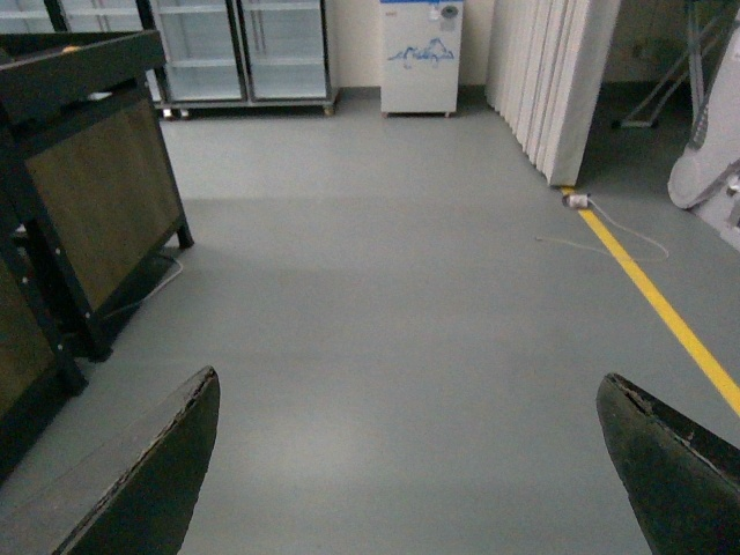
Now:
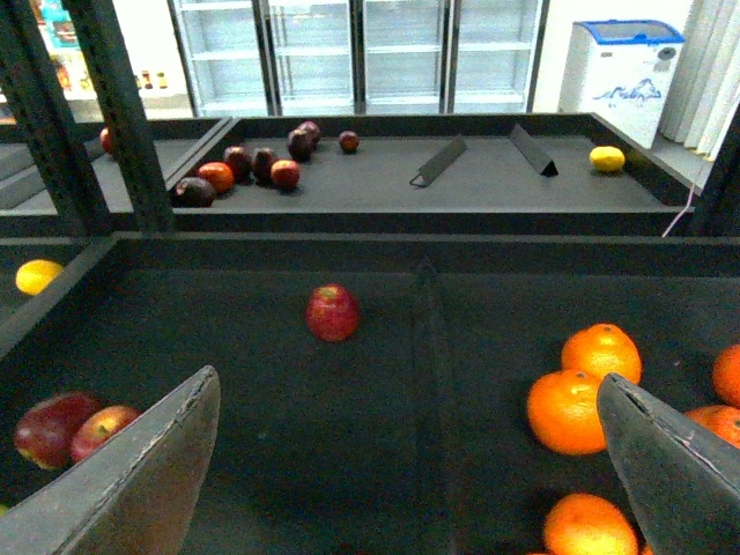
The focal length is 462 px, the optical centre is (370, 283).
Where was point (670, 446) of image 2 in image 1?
on the gripper
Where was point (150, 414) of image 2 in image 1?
on the gripper
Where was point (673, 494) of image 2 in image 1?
on the gripper
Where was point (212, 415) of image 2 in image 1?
on the gripper
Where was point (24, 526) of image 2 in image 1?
on the gripper
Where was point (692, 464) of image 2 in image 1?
on the gripper
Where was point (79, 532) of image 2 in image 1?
on the gripper
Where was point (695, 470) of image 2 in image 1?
on the gripper
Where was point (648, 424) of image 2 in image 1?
on the gripper
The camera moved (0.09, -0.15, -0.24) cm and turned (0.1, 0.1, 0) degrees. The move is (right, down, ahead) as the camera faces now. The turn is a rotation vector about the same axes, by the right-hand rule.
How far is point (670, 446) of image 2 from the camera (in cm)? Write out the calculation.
Same point in image 1: it moves with the camera, so can't triangulate
Depth by eye ≈ 7.7 cm
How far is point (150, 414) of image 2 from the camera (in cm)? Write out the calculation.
Same point in image 1: it moves with the camera, so can't triangulate
Depth by eye ≈ 7.9 cm
